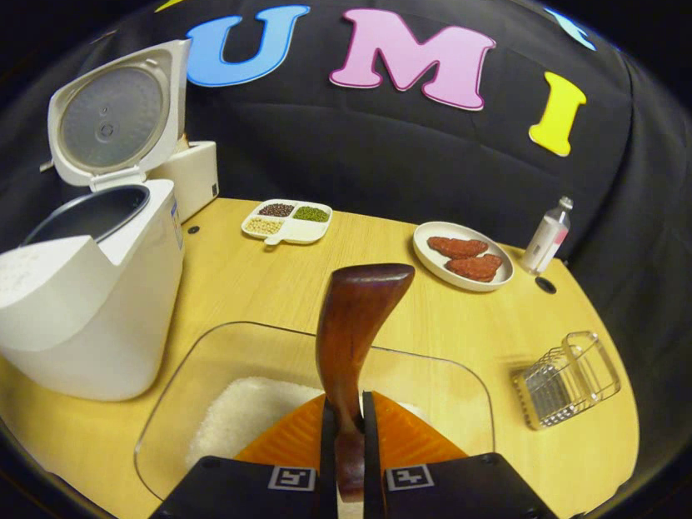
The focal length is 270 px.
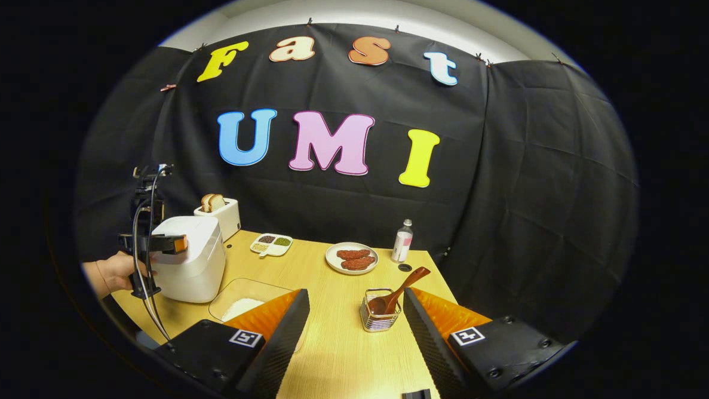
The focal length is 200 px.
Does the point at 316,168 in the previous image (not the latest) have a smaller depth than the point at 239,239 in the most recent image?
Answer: yes
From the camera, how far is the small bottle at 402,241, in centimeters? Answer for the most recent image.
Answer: approx. 64.5 centimetres
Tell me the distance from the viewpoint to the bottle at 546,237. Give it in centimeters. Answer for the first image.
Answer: approx. 40.9 centimetres
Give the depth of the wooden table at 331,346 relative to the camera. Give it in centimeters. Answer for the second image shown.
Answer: approx. 29.3 centimetres
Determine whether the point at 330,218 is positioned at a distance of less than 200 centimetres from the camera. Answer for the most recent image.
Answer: yes
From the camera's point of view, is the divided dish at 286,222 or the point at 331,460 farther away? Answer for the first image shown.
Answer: the divided dish at 286,222
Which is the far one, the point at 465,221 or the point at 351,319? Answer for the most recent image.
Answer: the point at 465,221
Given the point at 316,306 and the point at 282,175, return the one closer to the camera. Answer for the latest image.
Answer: the point at 316,306
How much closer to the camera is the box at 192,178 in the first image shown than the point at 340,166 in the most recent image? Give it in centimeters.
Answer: 37.1 centimetres
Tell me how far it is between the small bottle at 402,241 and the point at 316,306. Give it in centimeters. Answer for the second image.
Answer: approx. 38.6 centimetres
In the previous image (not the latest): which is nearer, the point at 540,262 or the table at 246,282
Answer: the table at 246,282
